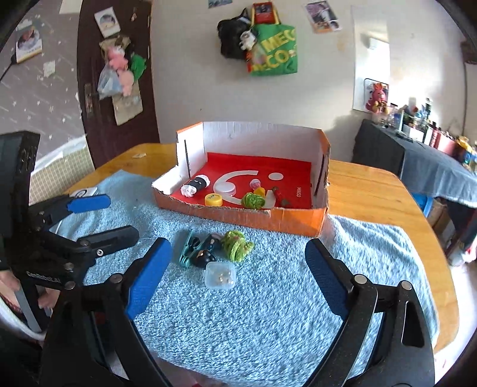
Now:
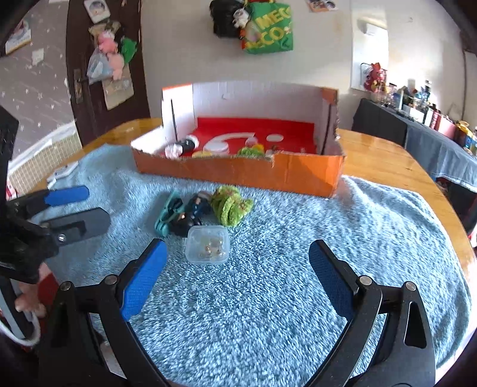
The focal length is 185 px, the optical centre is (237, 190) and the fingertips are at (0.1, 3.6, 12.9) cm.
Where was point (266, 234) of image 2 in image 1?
[262, 268]
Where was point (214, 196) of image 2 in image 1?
[224, 238]
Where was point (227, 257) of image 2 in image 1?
[234, 284]
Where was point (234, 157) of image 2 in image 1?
[240, 210]
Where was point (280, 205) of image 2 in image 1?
[275, 244]
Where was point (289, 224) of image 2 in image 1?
[280, 260]
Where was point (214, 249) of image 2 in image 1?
[224, 278]
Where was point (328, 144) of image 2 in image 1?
[319, 190]
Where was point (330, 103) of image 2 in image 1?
[323, 153]
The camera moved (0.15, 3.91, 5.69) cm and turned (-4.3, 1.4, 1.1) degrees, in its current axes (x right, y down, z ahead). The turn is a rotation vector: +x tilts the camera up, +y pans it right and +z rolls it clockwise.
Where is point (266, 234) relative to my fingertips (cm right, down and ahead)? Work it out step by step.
In image 1: (262, 268)
Lens distortion: too large to triangulate
Depth by eye ≈ 16.0 cm
Right of the camera ≈ 2.6 cm
Down from the camera ≈ 4.0 cm
From the fingertips = (right, down, depth) − fingertips = (2.6, 4.0, 16.0) − (0.1, 3.6, 12.9) = (2.5, 0.4, 3.1) cm
Between the fingers? no
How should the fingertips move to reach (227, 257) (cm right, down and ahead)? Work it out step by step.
In image 1: (234, 284)
Lens distortion: too large to triangulate
Depth by eye ≈ 13.4 cm
Right of the camera ≈ -0.7 cm
Down from the camera ≈ 5.1 cm
From the fingertips = (right, down, depth) − fingertips = (-0.7, 5.1, 13.4) − (0.1, 3.6, 12.9) = (-0.8, 1.5, 0.5) cm
Between the fingers? maybe
